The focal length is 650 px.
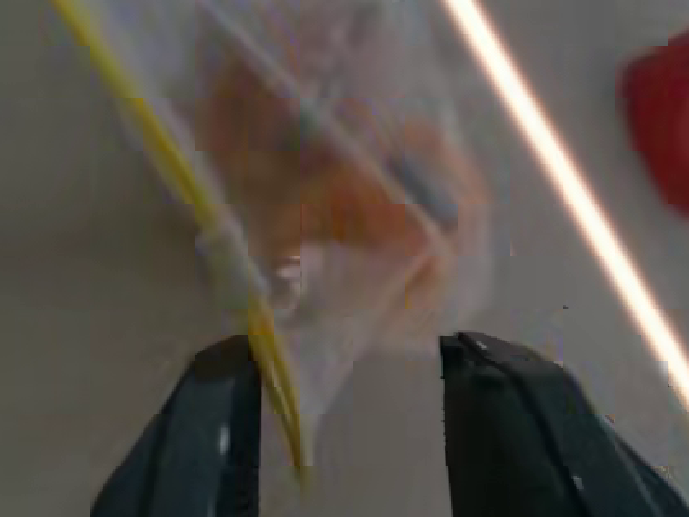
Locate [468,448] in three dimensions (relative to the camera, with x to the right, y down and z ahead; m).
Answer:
(0.016, 0.024, 0.082)

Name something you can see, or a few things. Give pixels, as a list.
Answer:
- orange snacks (342, 176)

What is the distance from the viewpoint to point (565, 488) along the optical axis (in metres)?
0.062

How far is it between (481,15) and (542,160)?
0.268 feet

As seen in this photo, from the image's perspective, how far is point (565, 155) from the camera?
1.192 feet

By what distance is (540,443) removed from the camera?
0.067 metres

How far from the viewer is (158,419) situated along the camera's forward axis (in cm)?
6.9

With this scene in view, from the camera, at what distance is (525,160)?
1.096 feet

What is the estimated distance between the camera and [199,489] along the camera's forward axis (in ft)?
0.199

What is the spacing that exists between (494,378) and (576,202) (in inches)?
11.91

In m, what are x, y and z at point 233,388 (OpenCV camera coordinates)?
(-0.013, 0.015, 0.074)

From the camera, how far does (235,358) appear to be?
0.265 feet

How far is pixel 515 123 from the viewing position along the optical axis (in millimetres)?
337
